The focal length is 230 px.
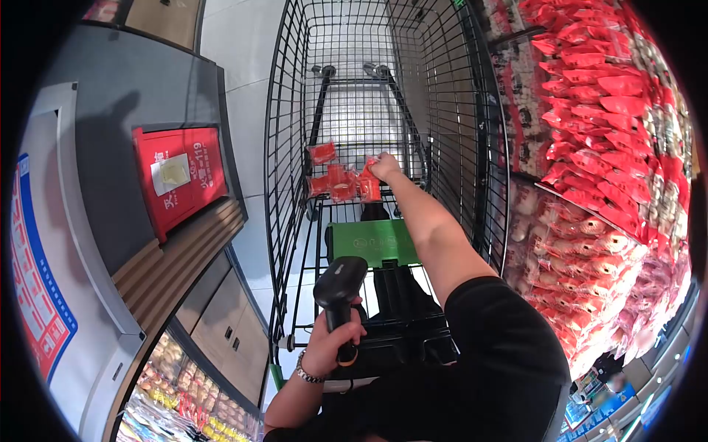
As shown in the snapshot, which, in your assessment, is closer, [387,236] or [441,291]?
[441,291]

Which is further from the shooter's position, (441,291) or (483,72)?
(483,72)

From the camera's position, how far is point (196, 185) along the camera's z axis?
2.314 feet

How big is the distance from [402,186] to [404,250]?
0.152 meters

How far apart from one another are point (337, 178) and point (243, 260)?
87.9cm

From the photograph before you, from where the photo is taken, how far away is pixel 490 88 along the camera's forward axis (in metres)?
0.355

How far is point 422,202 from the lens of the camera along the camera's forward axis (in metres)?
0.431

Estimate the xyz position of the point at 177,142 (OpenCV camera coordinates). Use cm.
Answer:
(-62.6, -30.0, 55.6)

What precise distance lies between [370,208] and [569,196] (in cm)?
91.3

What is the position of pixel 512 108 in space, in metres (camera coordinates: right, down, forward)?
(0.313, -0.244, 0.332)

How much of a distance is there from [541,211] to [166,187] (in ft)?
3.207

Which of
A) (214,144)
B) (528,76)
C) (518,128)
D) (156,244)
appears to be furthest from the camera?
(214,144)

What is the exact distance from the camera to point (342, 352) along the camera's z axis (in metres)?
0.312

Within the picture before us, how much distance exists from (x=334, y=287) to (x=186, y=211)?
0.680 metres

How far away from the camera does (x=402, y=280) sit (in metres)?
0.488

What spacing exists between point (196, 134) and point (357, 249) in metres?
0.772

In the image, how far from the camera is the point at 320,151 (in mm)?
645

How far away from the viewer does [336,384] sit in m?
0.357

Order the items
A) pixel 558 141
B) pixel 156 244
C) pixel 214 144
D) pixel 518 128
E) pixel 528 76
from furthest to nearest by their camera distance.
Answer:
pixel 214 144 → pixel 156 244 → pixel 518 128 → pixel 528 76 → pixel 558 141

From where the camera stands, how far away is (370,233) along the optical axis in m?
0.577

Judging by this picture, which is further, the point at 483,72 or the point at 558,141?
the point at 483,72

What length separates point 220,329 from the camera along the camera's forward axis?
88.6 cm

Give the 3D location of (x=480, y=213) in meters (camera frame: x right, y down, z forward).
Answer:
(0.299, -0.038, 0.499)
